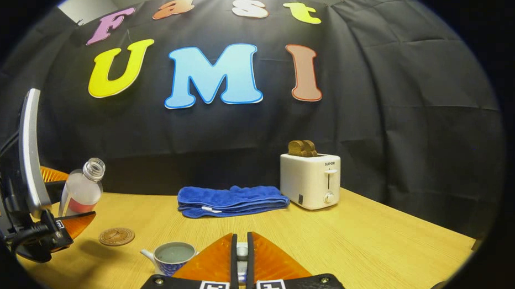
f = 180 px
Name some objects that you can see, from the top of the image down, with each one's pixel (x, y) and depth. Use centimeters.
- blue letter M: [235, 63]; 62.7 cm
- white toaster: [311, 183]; 44.7 cm
- blue towel: [195, 202]; 49.9 cm
- round wooden coaster: [119, 236]; 29.5 cm
- blue and white teapot: [167, 258]; 19.8 cm

